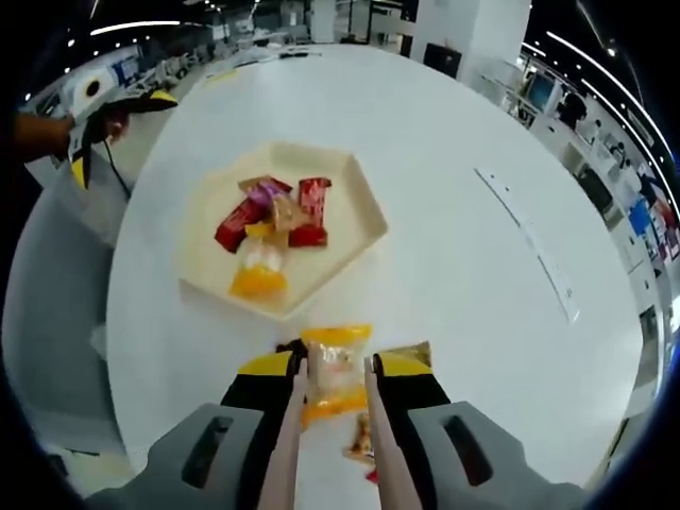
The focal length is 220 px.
How far away from the viewer does the cream hexagonal tray at 360,202 sit, in centimetres? Use a full sentence.

From the viewpoint of this photo, the cream hexagonal tray at 360,202 is 22.8 centimeters away.

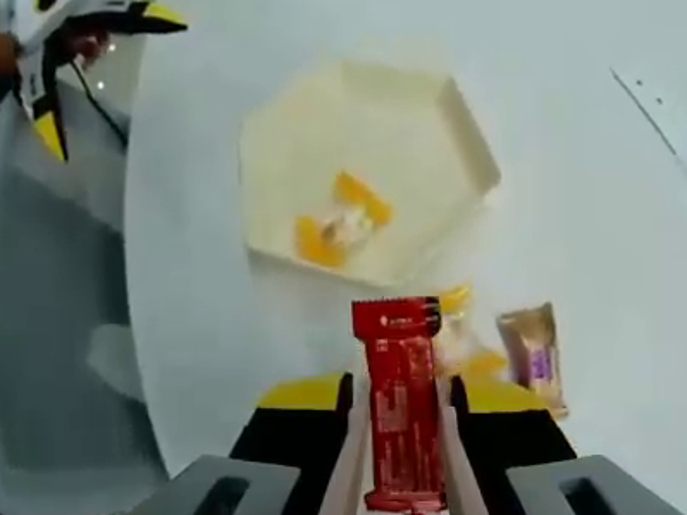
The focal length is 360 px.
How far away from the viewer does the worktop at 618,24 sit, in centimetres? Use a full sentence.

From the viewpoint of this photo, the worktop at 618,24 is 32.8 centimeters away.

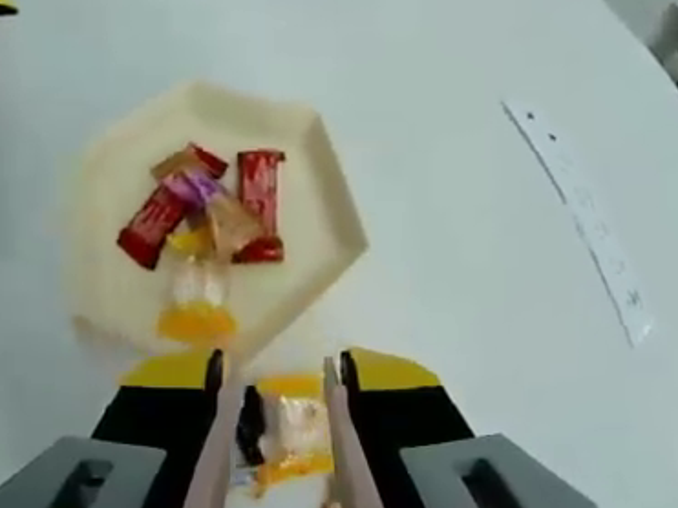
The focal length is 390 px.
How far away from the viewer does the wrapped snack at 295,428 sit, in centimetres? Use a full sentence.

From the viewpoint of this photo, the wrapped snack at 295,428 is 21.7 centimeters away.

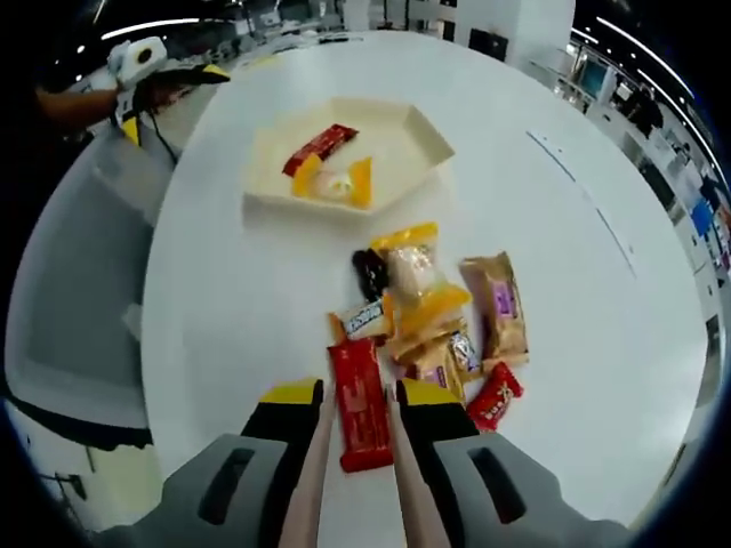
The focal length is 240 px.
How far away from the viewer does the red bar at 320,143 sit, in centimetres? Use a full sentence.

From the viewpoint of this photo, the red bar at 320,143 is 23.0 centimeters away.

